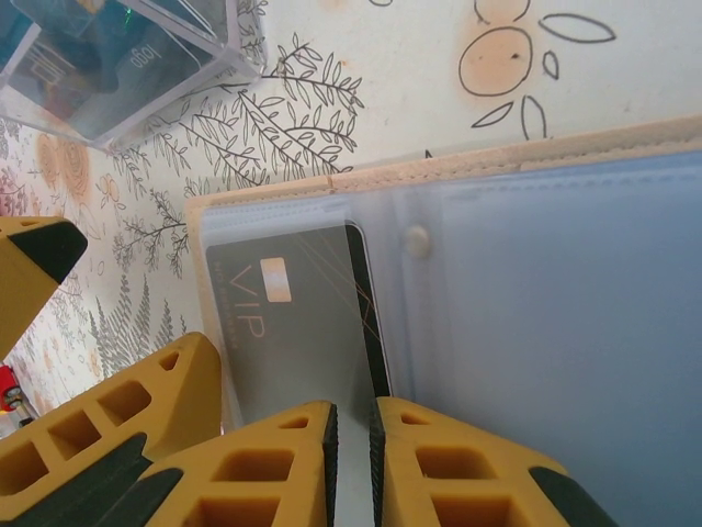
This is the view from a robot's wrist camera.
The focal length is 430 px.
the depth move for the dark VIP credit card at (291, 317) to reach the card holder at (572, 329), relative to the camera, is closer
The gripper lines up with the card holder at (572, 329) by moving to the right.
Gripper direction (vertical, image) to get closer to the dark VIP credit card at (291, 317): up.
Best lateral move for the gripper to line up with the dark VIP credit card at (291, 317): left.
